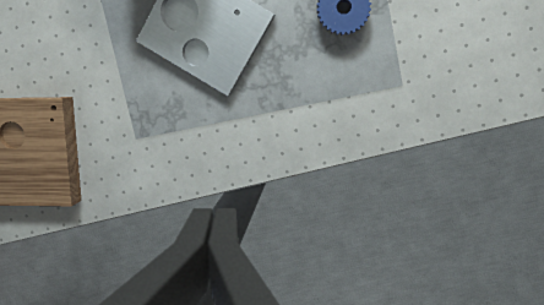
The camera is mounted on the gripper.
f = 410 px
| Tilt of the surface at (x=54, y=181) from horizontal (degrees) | 0° |
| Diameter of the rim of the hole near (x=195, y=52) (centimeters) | 3 cm |
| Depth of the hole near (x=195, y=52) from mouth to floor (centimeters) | 1 cm |
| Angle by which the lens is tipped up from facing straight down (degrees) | 13° |
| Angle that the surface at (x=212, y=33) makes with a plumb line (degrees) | 90° |
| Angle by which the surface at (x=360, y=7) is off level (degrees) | 0° |
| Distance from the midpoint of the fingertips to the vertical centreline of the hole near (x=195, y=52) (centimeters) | 12 cm |
